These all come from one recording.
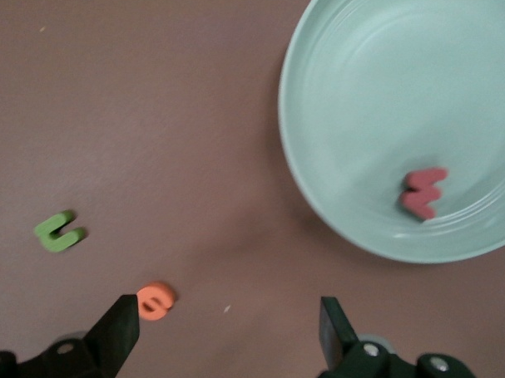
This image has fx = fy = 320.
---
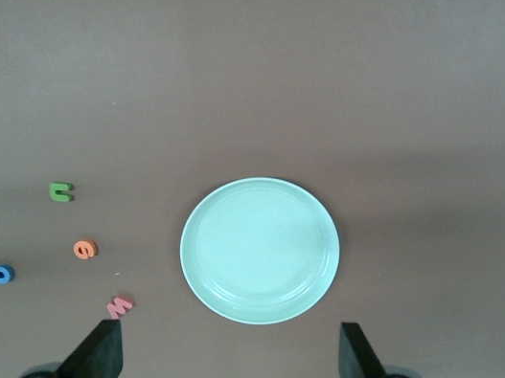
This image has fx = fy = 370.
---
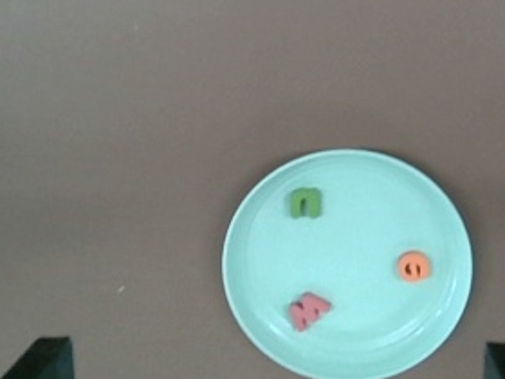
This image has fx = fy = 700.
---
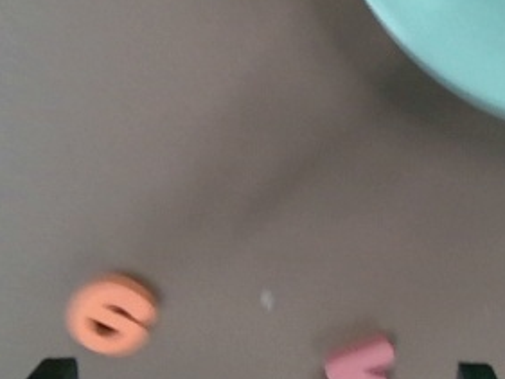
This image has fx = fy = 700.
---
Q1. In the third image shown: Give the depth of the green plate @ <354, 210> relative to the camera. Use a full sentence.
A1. Looking through the camera, the green plate @ <354, 210> is about 56.7 centimeters away.

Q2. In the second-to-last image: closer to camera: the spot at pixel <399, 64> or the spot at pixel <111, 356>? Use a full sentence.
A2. Between the spot at pixel <111, 356> and the spot at pixel <399, 64>, the nearer to the camera turns out to be the spot at pixel <399, 64>.

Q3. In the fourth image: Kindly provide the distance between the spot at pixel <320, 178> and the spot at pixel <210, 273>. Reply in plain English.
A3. Straight-line distance, the spot at pixel <320, 178> to the spot at pixel <210, 273>: 5.1 centimeters.

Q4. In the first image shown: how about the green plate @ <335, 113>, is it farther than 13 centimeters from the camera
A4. yep

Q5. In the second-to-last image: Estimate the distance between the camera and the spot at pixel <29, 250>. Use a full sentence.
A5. The camera is separated from the spot at pixel <29, 250> by 62.9 centimeters.

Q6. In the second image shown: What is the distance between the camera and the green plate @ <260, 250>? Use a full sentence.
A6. Looking through the camera, the green plate @ <260, 250> is about 48.3 centimeters away.

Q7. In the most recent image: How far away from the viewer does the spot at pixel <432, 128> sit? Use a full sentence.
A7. In camera coordinates, the spot at pixel <432, 128> has a depth of 23.9 centimeters.

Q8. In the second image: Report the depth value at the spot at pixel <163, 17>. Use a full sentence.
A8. Looking through the camera, the spot at pixel <163, 17> is about 42.0 centimeters away.

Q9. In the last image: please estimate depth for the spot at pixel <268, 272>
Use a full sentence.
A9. In camera coordinates, the spot at pixel <268, 272> has a depth of 25.0 centimeters.

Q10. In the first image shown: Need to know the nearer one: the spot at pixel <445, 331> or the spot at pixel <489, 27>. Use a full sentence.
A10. Between the spot at pixel <445, 331> and the spot at pixel <489, 27>, the one closer to the camera is the spot at pixel <489, 27>.

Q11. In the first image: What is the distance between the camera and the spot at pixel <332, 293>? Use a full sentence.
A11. The image puts the spot at pixel <332, 293> at a depth of 23.5 centimeters.

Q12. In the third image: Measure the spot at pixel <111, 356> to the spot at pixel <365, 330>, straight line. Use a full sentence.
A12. Measured in 3D, the distance from the spot at pixel <111, 356> to the spot at pixel <365, 330> is 22.5 centimeters.

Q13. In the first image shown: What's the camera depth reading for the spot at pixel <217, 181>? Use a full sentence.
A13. The distance between the lens and the spot at pixel <217, 181> is 22.2 centimeters.

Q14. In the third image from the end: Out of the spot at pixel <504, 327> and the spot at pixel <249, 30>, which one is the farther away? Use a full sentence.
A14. Given the spot at pixel <504, 327> and the spot at pixel <249, 30>, the farther one from the lens is the spot at pixel <504, 327>.

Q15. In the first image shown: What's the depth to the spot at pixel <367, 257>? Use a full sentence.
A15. The camera is separated from the spot at pixel <367, 257> by 23.1 centimeters.

